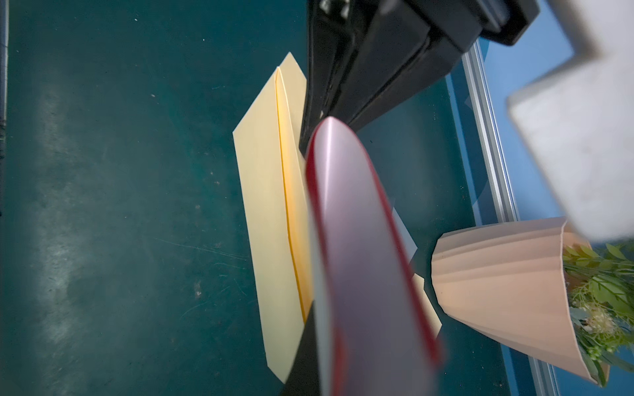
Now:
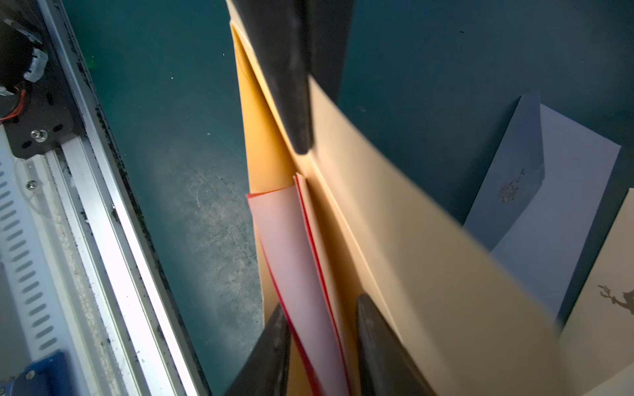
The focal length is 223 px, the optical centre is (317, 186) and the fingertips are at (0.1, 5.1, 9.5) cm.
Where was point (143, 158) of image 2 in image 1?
[34, 67]
